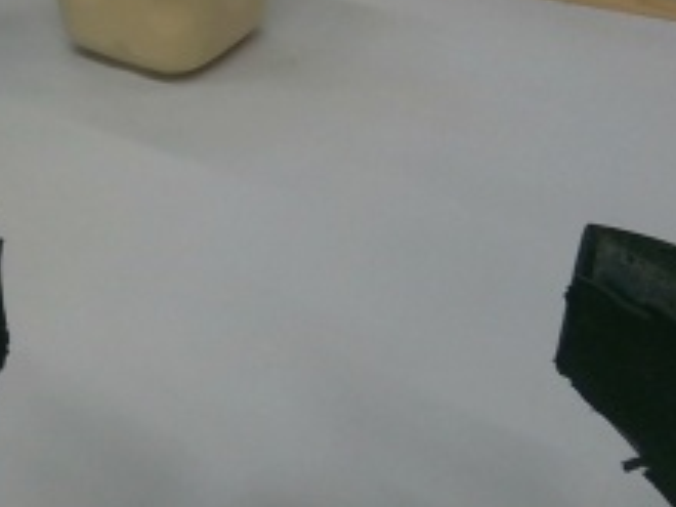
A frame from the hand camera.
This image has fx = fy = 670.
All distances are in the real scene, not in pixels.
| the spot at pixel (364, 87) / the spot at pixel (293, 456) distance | 7.4in |
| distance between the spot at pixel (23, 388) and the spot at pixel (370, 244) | 4.6in |
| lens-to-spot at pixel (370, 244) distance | 9.0in |
